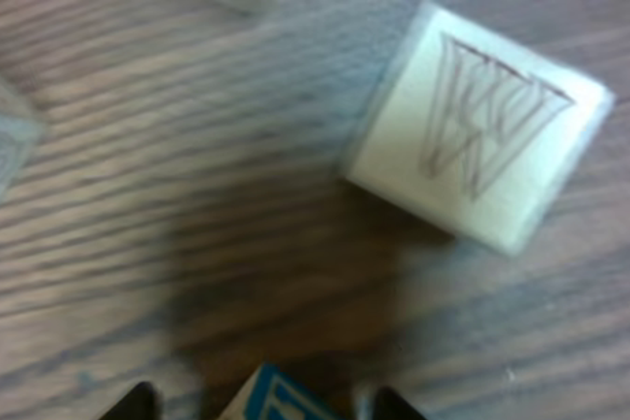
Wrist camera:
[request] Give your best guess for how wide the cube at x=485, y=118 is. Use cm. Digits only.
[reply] 3.1
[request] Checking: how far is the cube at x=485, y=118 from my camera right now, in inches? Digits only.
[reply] 2.6
